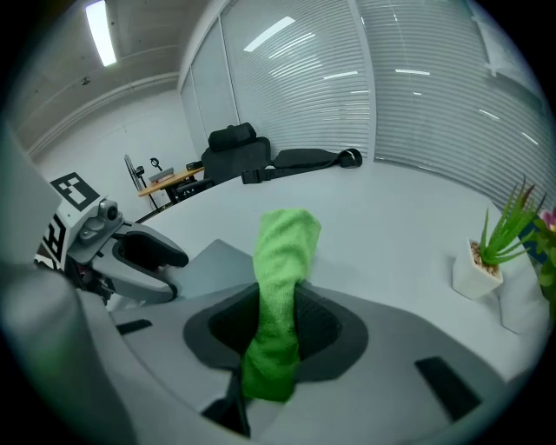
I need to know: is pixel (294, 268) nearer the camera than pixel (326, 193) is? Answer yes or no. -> Yes.
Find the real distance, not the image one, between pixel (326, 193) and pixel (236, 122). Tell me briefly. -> Pixel (326, 193) and pixel (236, 122) are 1269mm apart.
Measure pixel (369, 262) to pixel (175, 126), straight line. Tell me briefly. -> Straight-line distance, pixel (369, 262) to pixel (175, 126): 3636mm.
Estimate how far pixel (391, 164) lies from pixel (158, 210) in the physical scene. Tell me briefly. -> In the real scene, pixel (158, 210) and pixel (391, 164) are separated by 3642mm, point to point.
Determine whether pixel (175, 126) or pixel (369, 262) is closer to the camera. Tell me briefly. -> Of pixel (175, 126) and pixel (369, 262), the one in front from the camera's view is pixel (369, 262).
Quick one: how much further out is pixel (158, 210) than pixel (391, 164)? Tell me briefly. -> The depth gap between pixel (391, 164) and the farther pixel (158, 210) is 1832mm.
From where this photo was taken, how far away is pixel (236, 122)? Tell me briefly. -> The z-distance from the camera to pixel (236, 122) is 1057mm.
